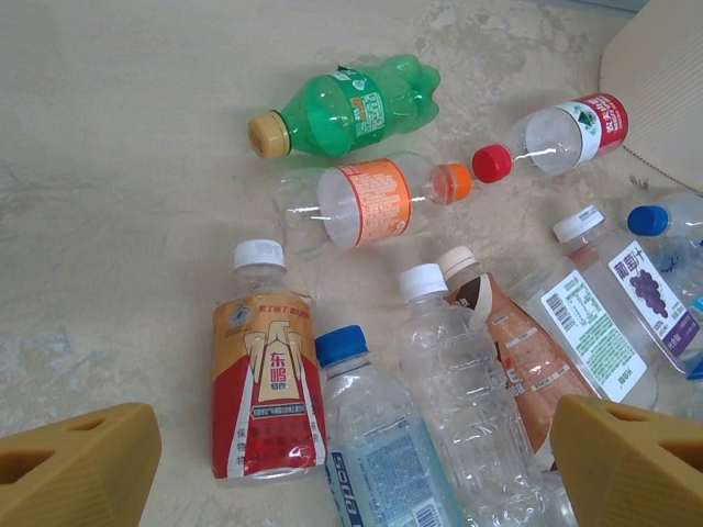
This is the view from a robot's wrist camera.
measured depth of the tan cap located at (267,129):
28.9 cm.
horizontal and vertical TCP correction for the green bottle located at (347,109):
Left by 0.2 cm, then up by 3.6 cm.
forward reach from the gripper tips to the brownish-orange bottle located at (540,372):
15.2 cm.
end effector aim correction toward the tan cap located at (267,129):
Left by 5.6 cm, then up by 2.5 cm.
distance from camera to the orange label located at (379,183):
28.2 cm.
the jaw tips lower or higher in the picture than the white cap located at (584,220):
Lower.
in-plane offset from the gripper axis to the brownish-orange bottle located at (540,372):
Right by 12.6 cm, then down by 11.8 cm.
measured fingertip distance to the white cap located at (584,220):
35.3 cm.
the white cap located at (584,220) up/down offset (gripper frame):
Down by 5.9 cm.
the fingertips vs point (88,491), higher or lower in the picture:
Higher.
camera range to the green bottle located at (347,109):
30.0 cm.
